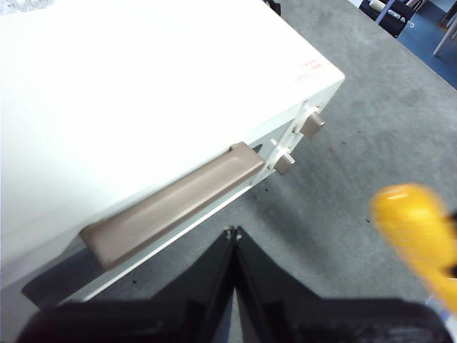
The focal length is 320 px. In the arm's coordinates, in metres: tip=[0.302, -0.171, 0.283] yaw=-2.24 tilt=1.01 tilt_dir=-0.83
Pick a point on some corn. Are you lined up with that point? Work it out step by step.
Corn: at (421, 236)
Going straight down, the gripper lands at: (206, 297)
Gap right in the image ~ 0.150 m
Gap up in the image ~ 0.049 m
Image right, in the arm's axes = (cos(yaw), sin(yaw)) = (cos(-2.24), sin(-2.24)) = (-0.620, -0.784)
Image up, in the arm's axes = (-sin(yaw), cos(yaw)) = (0.784, -0.620)
Move = gap right * image right + gap up * image up = 0.150 * (-0.620, -0.784) + 0.049 * (0.784, -0.620) = (-0.055, -0.148) m
Goal = tip + move = (0.302, -0.171) + (-0.055, -0.148) = (0.247, -0.319) m
Distance to move = sqrt((-0.055)**2 + (-0.148)**2) = 0.158 m
Lined up (within 0.02 m)? 0.158 >= 0.02, so no
